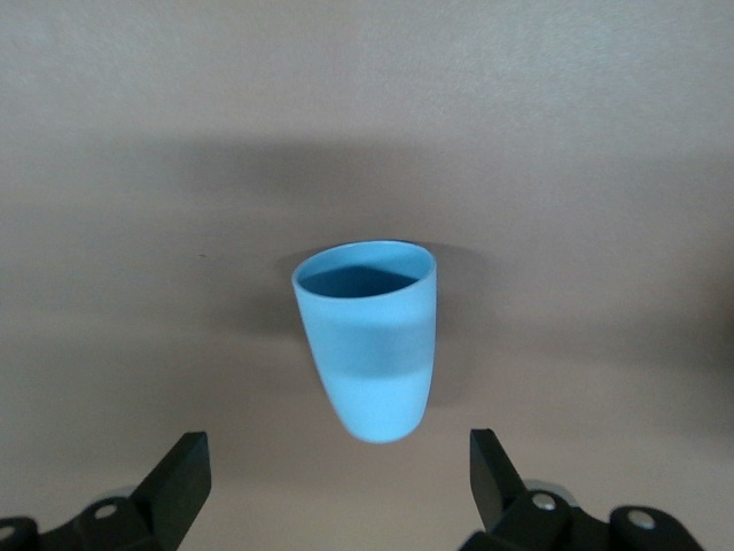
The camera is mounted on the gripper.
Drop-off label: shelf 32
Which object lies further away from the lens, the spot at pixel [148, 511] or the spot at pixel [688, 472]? the spot at pixel [688, 472]
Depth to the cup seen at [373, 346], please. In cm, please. 23.5cm
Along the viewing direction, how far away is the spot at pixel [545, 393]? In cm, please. 30.4cm
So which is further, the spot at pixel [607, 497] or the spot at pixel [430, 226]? the spot at pixel [607, 497]
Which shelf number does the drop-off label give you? Shelf 32
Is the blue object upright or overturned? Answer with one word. Upright
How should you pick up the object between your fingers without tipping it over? Grip its sides gently and lift straight up.
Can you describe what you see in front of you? A plain light blue cup stands on a bare greyish surface, with two black gripper fingers at the bottom edge of the view.
